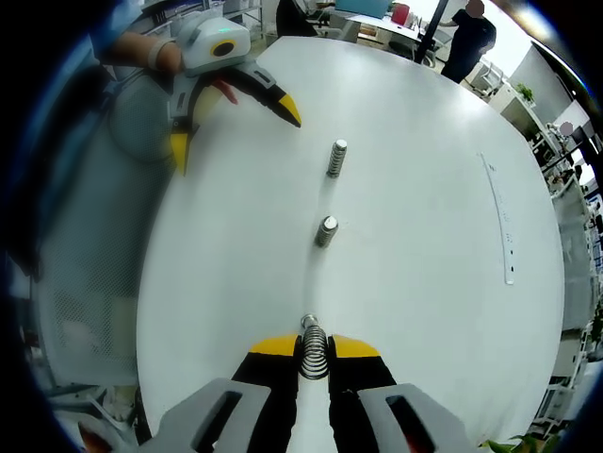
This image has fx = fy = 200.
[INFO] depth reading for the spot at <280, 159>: 25 cm
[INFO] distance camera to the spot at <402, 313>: 21 cm
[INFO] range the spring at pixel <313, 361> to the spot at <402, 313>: 16 cm
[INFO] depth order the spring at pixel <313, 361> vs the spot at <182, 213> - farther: The spot at <182, 213>
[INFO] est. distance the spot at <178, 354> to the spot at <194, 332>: 4 cm
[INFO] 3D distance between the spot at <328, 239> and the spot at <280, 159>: 13 cm
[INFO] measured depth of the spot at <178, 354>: 17 cm
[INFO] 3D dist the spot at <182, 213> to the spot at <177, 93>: 15 cm
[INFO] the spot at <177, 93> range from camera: 14 cm
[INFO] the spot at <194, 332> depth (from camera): 18 cm
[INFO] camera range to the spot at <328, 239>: 19 cm
